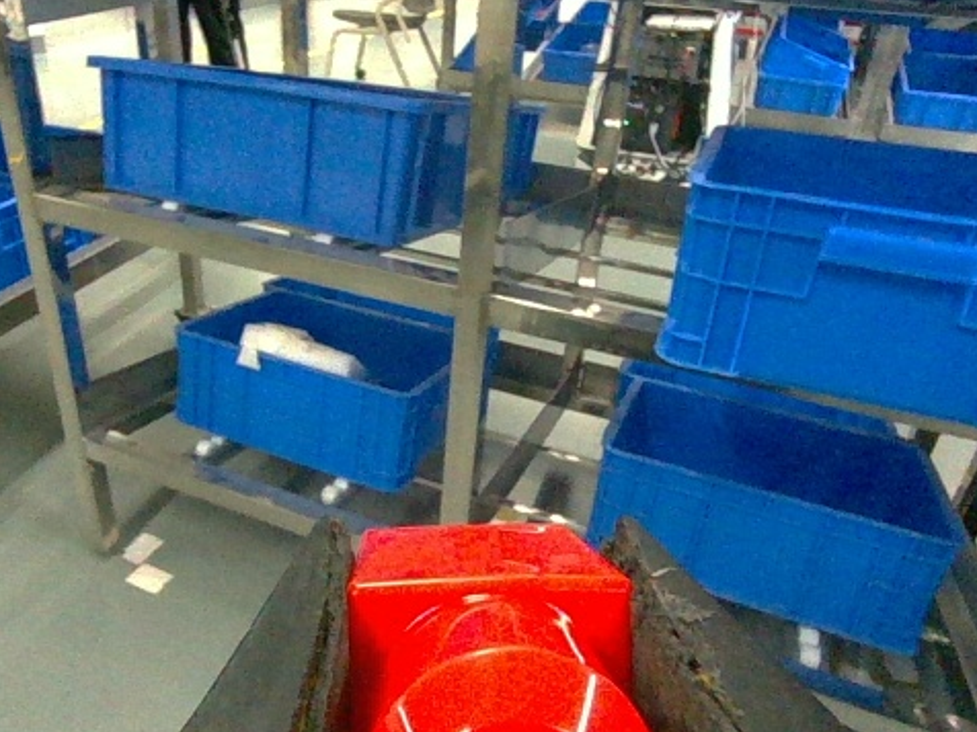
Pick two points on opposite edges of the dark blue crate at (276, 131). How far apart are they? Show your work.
Physical span ≈ 17.2 cm
Opposite edges: (267, 217), (283, 76)
Span in pixels = √((283 - 267)² + (217 - 76)²) = 142 px
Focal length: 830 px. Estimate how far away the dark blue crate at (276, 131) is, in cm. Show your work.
Distance from the camera = focal length × physical span / span in pixels = 830 × 17.2 / 142 = 100.5 cm
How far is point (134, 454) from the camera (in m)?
1.31
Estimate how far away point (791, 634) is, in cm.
106.8
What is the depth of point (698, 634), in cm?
7.7
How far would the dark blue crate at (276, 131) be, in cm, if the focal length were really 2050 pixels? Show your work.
Distance from the camera = focal length × physical span / span in pixels = 2050 × 17.2 / 142 = 248.3 cm
